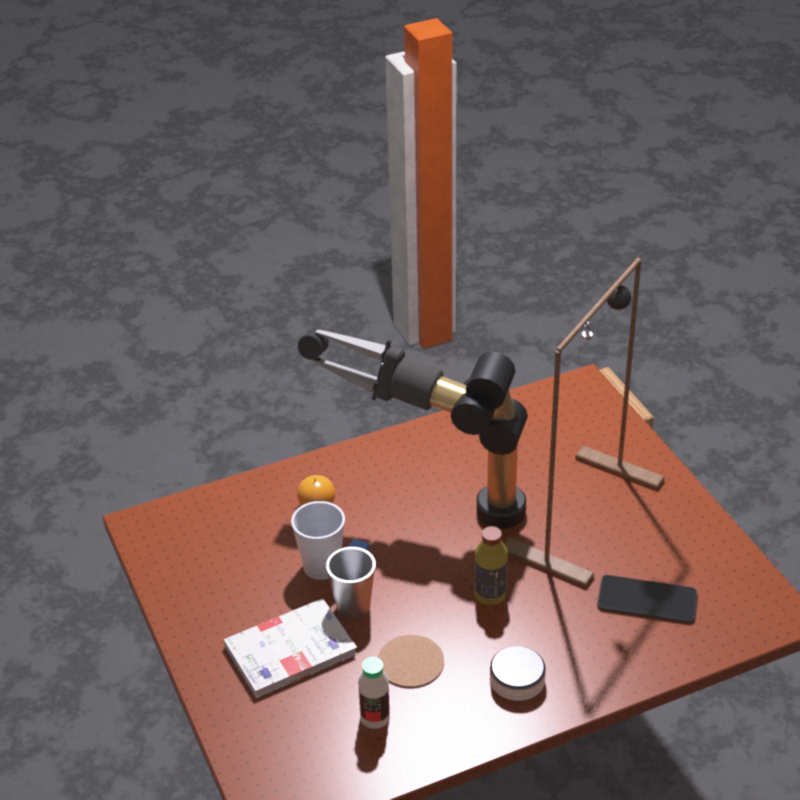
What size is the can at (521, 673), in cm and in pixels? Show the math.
Physical size ≈ 8.3 cm
Edges: (490, 673), (545, 673)
Apparent size = 545 - 490 = 55 px
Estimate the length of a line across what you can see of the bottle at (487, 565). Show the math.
Physical size ≈ 4.9 cm
Edges: (475, 565), (506, 566)
Apparent size = √((506 - 475)² + (566 - 565)²) = 31 px
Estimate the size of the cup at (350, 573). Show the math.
Physical size ≈ 11.5 cm
Edges: (350, 547), (350, 619)
Apparent size = 619 - 547 = 72 px
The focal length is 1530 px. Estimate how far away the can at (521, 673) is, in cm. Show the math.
Distance from the camera = focal length × physical size / apparent size = 1530 × 8.3 / 55 = 230.9 cm
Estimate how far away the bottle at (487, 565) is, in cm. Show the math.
Distance from the camera = focal length × physical size / apparent size = 1530 × 4.9 / 31 = 241.8 cm
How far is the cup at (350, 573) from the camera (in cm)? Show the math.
Distance from the camera = focal length × physical size / apparent size = 1530 × 11.5 / 72 = 244.4 cm
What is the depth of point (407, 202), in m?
3.956
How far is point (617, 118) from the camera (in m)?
5.206
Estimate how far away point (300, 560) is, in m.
2.562
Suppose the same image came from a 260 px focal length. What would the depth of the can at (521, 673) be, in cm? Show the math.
Distance from the camera = focal length × physical size / apparent size = 260 × 8.3 / 55 = 39.2 cm
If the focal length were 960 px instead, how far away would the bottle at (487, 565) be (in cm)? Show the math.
Distance from the camera = focal length × physical size / apparent size = 960 × 4.9 / 31 = 151.7 cm
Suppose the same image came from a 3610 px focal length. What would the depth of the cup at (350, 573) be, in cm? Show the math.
Distance from the camera = focal length × physical size / apparent size = 3610 × 11.5 / 72 = 576.6 cm
